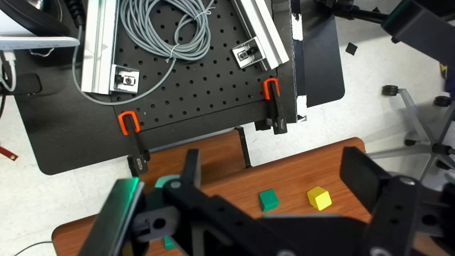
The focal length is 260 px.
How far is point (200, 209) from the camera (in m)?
0.09
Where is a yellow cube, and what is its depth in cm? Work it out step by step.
Location: (319, 198)
Opposite edges: (310, 203), (329, 192)
Span in the image = sqrt((329 - 310)^2 + (203 - 192)^2) = 22 px
Actual span: about 4.2 cm
Distance = focal length * actual span / span in the image = 260 * 4.2 / 22 = 49.6 cm
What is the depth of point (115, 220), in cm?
9.0
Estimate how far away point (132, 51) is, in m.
0.42
